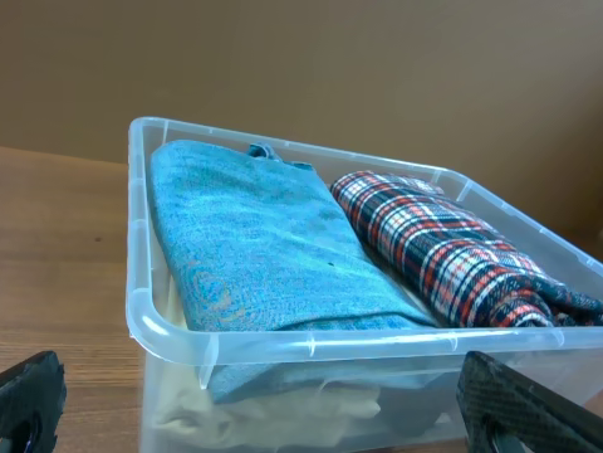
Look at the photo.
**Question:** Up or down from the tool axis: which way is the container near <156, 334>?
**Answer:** down

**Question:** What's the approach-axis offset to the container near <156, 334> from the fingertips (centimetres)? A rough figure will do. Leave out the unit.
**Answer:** 5

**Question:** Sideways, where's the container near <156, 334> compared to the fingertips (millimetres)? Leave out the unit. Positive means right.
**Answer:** -40

